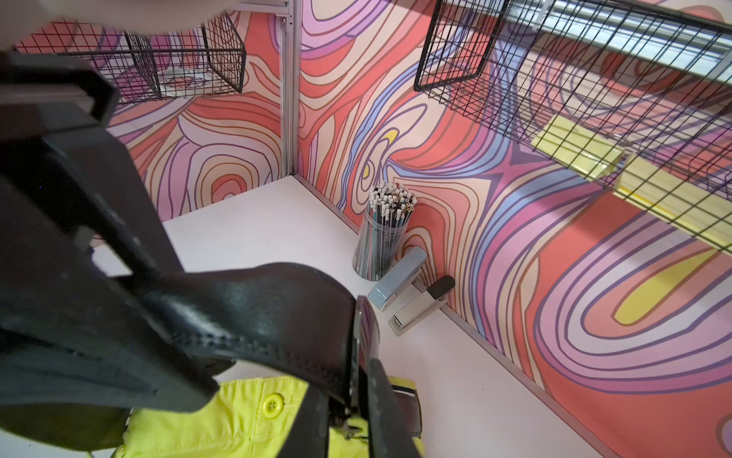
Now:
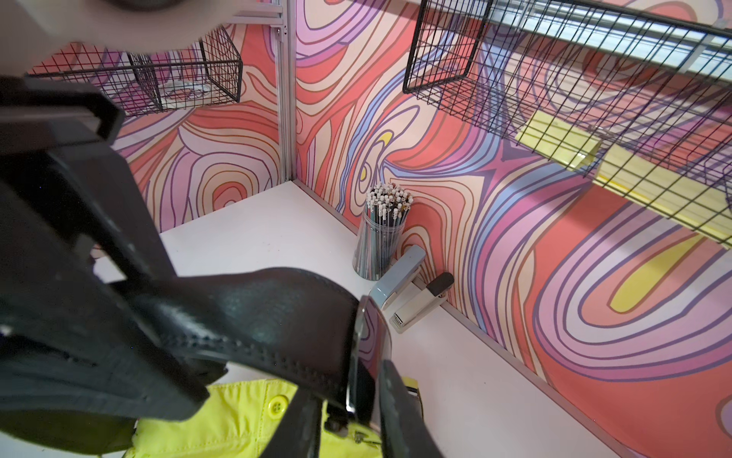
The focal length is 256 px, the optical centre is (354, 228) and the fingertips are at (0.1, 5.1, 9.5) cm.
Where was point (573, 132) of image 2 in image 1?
[595, 140]
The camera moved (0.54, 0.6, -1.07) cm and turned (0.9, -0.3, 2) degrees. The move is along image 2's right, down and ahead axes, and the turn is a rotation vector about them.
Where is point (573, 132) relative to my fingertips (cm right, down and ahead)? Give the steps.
Same point in image 1: (595, 140)
Lens distortion: small
With the camera's turn undone = (595, 140) rotated by (-0.9, 0.3, -2) degrees = (593, 136)
Disparity in x = 593 - 573 = 20 px
Pixels from centre = 593 - 354 = 239 px
Depth = (focal length * move right - pixels from centre * move ahead) / disparity = (256 * 0.54 - 239 * (-1.07)) / 20 = (138.24 - (-255.73)) / 20 = 393.97 / 20 = 19.7 cm
Right of the camera ≈ 17.0 cm
Down from the camera ≈ -6.9 cm
Offset = (right, down, depth) - fingertips = (17.0, -6.9, 19.7) - (0.1, 5.1, 9.5) = (16.9, -12.0, 10.2) cm
Between the fingers? no
